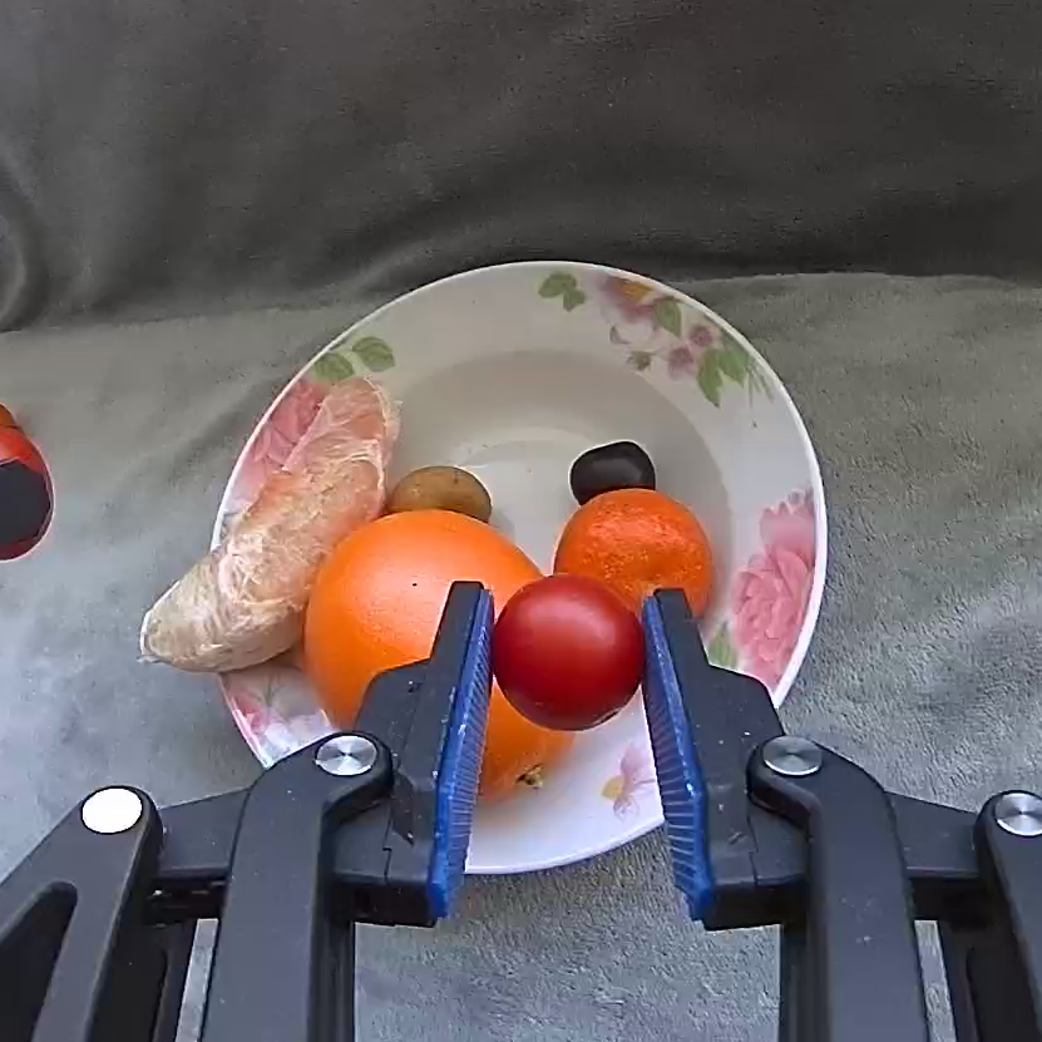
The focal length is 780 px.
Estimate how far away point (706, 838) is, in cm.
6.9
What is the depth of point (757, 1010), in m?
0.15
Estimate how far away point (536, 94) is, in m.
0.23
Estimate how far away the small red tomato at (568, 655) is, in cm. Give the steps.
Actual size ≈ 2.3 cm
Edges: (511, 598), (620, 707)
Apparent size = √((620 − 511)² + (707 − 598)²) = 154 px
Depth = focal length × actual size / apparent size = 780 × 2.3 / 154 = 11.6 cm
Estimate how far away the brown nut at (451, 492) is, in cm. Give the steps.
Actual size ≈ 2.7 cm
Edges: (394, 487), (489, 496)
Apparent size = √((489 − 394)² + (496 − 487)²) = 95 px
Depth = focal length × actual size / apparent size = 780 × 2.7 / 95 = 22.2 cm
